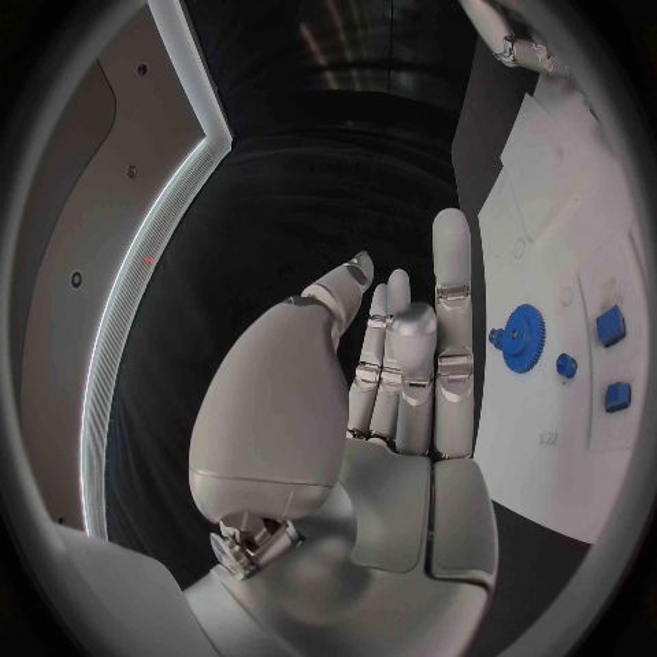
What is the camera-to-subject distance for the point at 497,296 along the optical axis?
0.695 feet

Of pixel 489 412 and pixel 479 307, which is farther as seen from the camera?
pixel 479 307

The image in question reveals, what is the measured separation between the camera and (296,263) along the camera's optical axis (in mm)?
693

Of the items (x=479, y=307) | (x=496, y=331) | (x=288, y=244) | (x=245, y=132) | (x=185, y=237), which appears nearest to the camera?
(x=496, y=331)

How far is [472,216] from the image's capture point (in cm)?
32.5

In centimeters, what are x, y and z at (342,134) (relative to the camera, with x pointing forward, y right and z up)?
(92.1, 7.0, 97.2)

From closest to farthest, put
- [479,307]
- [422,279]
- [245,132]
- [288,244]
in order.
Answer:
[479,307] < [422,279] < [288,244] < [245,132]

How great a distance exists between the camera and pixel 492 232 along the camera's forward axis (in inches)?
9.28

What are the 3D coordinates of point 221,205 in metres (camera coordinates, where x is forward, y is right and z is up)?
(0.907, -0.659, 0.591)

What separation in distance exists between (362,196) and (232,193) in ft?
2.559

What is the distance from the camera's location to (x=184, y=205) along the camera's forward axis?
989 millimetres

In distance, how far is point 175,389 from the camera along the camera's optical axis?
24.42 inches

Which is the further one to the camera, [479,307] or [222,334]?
[222,334]

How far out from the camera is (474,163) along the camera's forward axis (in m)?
0.303

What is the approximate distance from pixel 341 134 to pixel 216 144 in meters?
1.002

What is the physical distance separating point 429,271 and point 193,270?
108.1 centimetres

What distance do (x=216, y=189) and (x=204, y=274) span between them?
1.986 ft

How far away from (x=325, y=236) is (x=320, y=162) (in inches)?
18.03

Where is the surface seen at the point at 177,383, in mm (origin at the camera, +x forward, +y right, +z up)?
(627, -662, -186)

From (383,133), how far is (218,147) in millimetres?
1258

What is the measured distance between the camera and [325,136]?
3.094ft

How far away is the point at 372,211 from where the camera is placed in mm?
714
